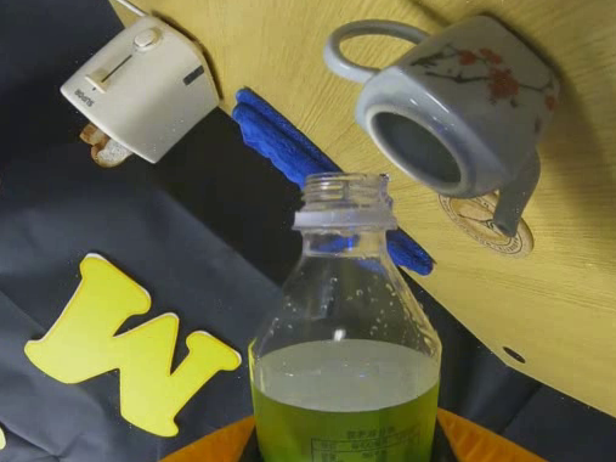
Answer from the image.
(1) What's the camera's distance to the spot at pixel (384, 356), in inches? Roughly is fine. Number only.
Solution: 3
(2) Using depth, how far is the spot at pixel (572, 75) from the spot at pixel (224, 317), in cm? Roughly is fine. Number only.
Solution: 61
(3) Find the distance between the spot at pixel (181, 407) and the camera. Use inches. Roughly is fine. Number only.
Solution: 24
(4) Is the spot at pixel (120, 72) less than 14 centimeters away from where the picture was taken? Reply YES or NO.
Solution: NO.
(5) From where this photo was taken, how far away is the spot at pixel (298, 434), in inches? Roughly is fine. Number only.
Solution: 3
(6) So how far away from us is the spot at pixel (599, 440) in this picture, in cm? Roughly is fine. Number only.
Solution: 55
